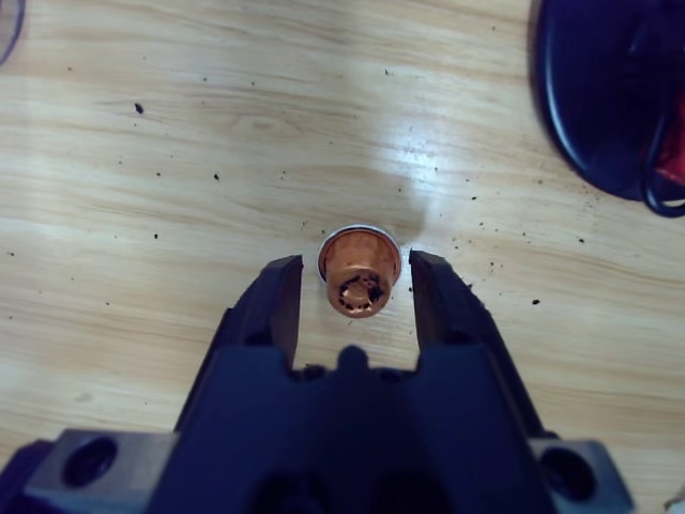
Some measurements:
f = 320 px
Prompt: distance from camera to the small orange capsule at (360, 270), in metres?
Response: The depth is 0.104 metres.

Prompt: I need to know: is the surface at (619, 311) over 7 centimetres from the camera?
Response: yes

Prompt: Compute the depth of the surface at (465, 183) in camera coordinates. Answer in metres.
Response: Close to 0.123 metres.

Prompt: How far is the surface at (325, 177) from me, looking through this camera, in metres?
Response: Around 0.123 metres.

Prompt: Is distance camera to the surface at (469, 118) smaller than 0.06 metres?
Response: no

